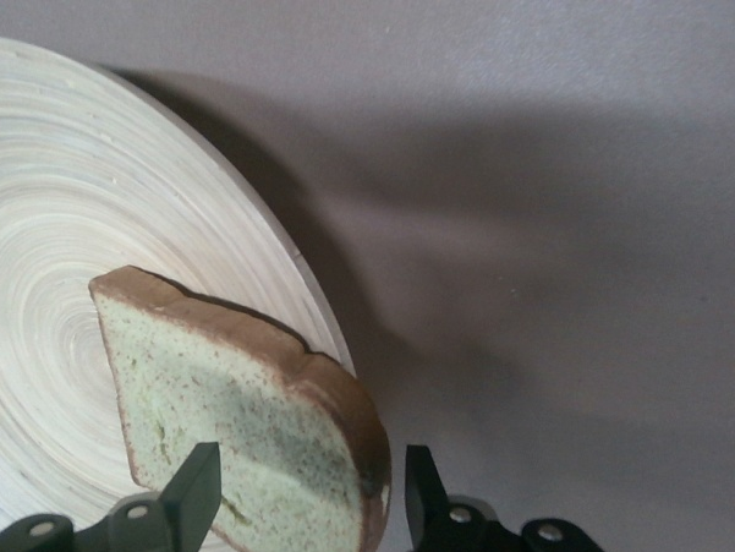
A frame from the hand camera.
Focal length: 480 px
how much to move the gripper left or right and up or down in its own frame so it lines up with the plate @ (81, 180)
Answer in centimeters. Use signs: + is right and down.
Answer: -9.6, -10.3
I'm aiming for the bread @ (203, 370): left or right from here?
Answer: left
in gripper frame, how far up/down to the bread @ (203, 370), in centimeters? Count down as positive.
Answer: -3.0
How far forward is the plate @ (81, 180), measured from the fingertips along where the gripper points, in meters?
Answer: 0.039
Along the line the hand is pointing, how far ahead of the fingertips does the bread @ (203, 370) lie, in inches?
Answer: 0.6
